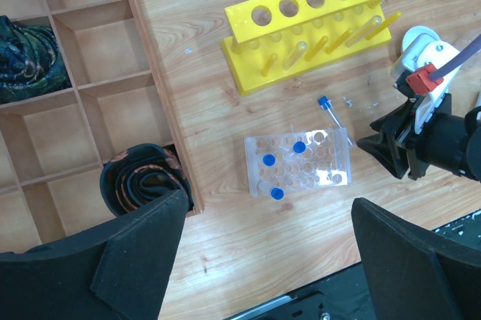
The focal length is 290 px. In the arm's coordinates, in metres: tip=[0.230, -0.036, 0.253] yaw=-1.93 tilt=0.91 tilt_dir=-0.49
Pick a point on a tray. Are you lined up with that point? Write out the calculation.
Tray: pixel (67, 114)
Where the gripper would land if lowered vertically: (240, 181)
Gap right in the image: about -0.214 m
Gap up in the image: about 0.080 m
Image right, in the arm's axes = (cos(yaw), sin(yaw)) = (cos(-1.93), sin(-1.93)) = (-0.352, -0.936)
Image up, in the arm's axes = (-sin(yaw), cos(yaw)) = (0.936, -0.352)
Move = gap right * image right + gap up * image up = -0.214 * (-0.352, -0.936) + 0.080 * (0.936, -0.352) = (0.150, 0.172) m
Goal = tip + move = (0.230, -0.036) + (0.150, 0.172) = (0.380, 0.136) m
Distance to move = sqrt(0.150^2 + 0.172^2) = 0.228 m
Lined up (within 0.02 m)? 0.228 >= 0.02, so no
